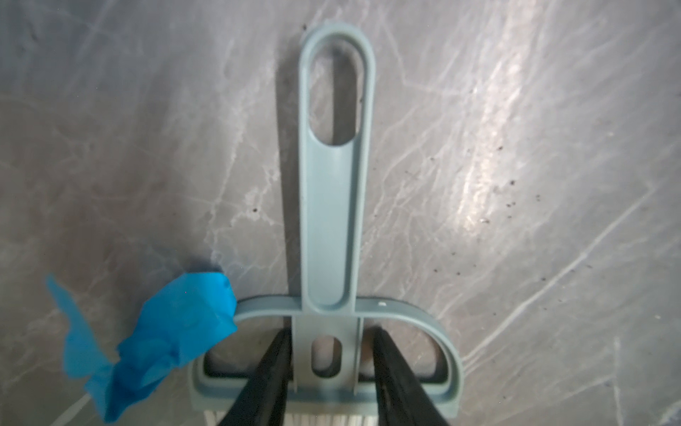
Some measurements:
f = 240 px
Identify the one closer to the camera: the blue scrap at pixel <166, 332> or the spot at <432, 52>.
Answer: the spot at <432, 52>
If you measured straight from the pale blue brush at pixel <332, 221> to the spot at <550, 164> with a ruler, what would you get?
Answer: 0.07m
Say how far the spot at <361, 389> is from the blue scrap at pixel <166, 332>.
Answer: 0.08m
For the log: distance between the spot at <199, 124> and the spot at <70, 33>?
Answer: 0.04m
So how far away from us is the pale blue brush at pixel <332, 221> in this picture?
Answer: 0.07m
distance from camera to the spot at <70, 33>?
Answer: 0.06m
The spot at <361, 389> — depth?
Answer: 0.10m
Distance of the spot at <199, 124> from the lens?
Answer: 0.07m
